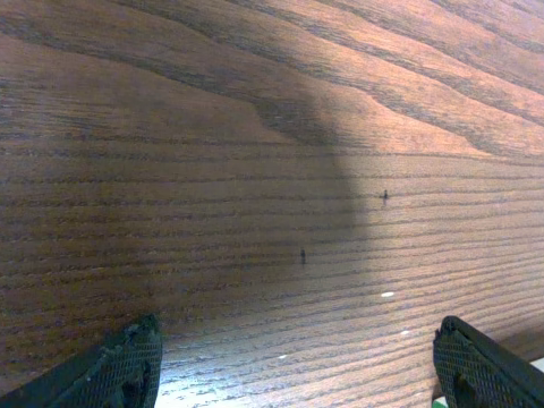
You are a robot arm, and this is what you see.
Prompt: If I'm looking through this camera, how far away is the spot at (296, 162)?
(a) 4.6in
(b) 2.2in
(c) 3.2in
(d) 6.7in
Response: (a)

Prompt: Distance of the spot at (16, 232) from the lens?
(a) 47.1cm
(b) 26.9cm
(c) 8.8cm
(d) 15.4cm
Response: (c)

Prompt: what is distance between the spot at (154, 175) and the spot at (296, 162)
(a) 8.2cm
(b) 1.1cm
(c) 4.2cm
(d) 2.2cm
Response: (c)

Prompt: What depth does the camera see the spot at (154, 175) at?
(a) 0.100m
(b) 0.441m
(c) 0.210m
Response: (a)

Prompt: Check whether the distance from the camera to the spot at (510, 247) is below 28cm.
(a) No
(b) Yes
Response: (b)

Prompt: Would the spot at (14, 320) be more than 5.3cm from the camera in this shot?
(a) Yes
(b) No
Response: (a)

